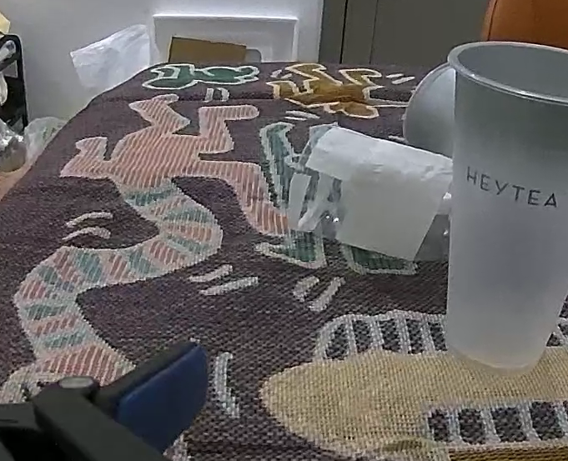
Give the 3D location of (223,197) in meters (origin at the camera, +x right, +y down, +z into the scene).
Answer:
(-0.042, -0.023, 0.428)

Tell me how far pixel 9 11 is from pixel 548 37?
64.59 inches

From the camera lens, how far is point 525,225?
0.765 feet

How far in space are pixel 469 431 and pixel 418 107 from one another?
0.884 ft

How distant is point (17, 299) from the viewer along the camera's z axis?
12.67 inches

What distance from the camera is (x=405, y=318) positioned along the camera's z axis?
0.320m

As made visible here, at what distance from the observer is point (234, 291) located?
33.5 cm

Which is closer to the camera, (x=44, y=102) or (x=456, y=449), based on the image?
(x=456, y=449)

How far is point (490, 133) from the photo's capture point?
8.69 inches

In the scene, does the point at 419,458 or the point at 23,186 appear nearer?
the point at 419,458

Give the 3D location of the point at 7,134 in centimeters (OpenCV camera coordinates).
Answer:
(-66.4, -21.2, 135.4)

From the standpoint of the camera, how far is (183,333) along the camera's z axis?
0.303 meters

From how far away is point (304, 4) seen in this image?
1794 mm

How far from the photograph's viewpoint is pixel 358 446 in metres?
0.248

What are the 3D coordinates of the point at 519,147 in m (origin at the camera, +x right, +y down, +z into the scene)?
(0.086, -0.030, 0.215)

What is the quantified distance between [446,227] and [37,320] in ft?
0.768

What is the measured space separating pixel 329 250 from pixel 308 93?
0.276 m

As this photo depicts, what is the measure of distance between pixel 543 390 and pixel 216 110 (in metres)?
0.399

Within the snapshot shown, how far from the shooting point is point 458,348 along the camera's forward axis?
0.966 feet

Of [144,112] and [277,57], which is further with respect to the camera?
[277,57]

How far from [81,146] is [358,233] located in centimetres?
26.1

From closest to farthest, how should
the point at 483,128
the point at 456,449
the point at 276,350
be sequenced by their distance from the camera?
1. the point at 483,128
2. the point at 456,449
3. the point at 276,350

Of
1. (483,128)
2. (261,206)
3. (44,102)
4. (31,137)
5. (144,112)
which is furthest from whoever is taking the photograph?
(44,102)
